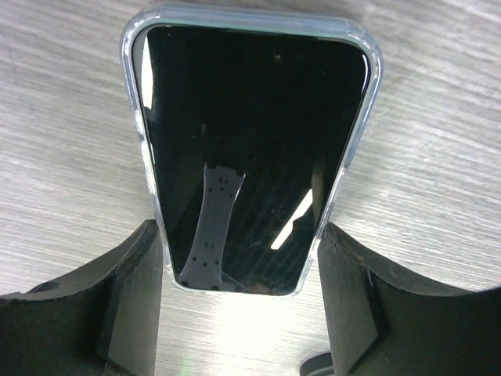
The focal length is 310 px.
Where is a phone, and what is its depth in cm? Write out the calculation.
Position in the image: (250, 141)
Endpoints: (140, 143), (350, 162)
Size in the image = √((350 - 140)² + (162 - 143)²) = 211 px
Actual size ≈ 7.2 cm
Depth = focal length × actual size / size in the image = 310 × 7.2 / 211 = 10.6 cm
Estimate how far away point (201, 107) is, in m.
0.094
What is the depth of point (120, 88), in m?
0.108
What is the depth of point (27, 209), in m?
0.154
